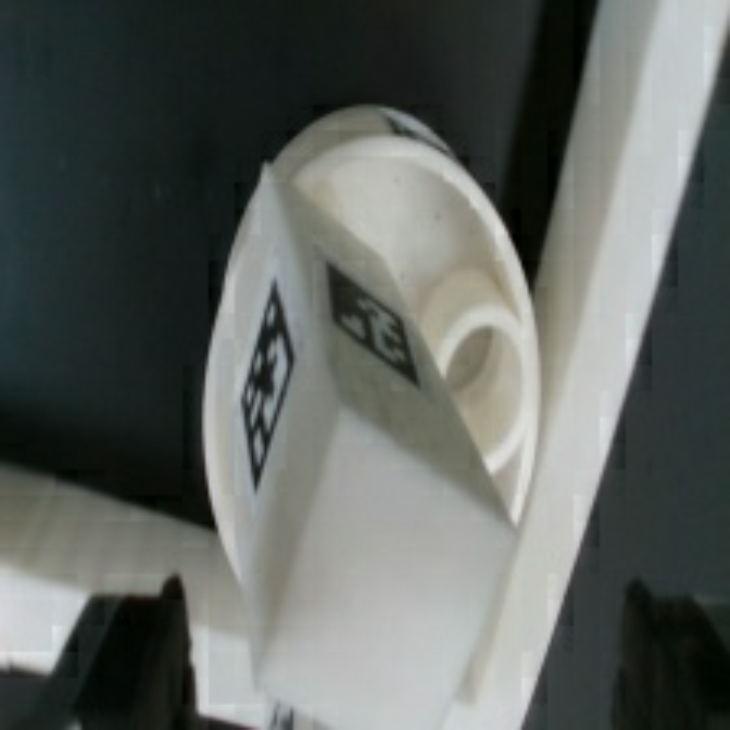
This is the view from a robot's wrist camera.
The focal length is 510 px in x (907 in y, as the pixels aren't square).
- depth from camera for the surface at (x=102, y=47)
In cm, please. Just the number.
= 15.1
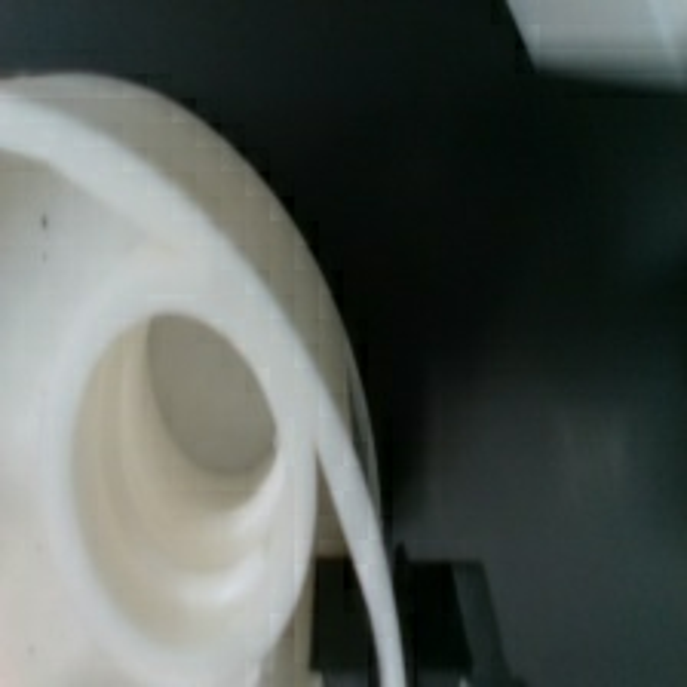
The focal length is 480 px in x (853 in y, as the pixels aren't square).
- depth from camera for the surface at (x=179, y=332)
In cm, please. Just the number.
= 7.5
